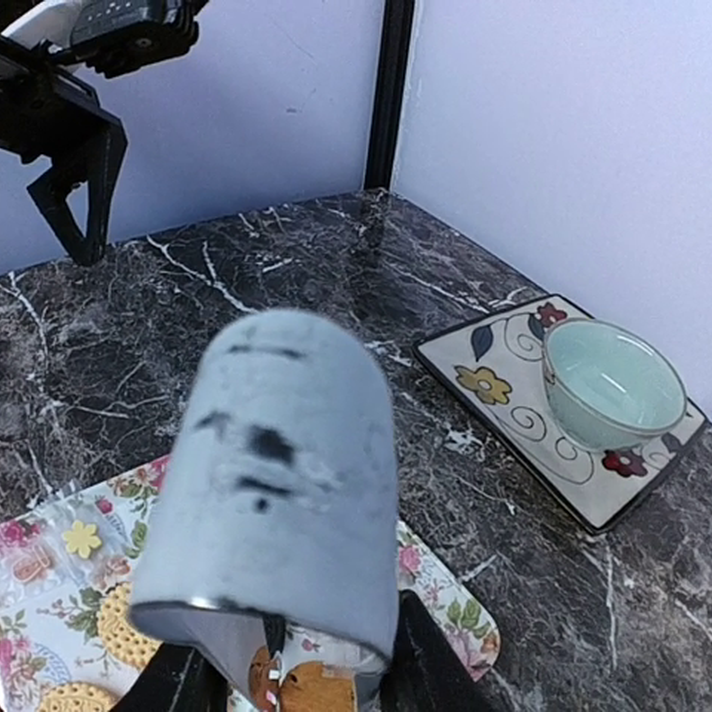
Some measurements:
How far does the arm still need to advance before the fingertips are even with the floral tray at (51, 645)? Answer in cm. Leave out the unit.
6.7
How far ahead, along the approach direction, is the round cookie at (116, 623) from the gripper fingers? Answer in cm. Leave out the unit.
8.0
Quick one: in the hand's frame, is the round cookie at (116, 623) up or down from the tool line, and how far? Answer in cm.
down: 13.1
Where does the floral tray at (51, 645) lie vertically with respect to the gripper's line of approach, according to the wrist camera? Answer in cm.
down: 14.4
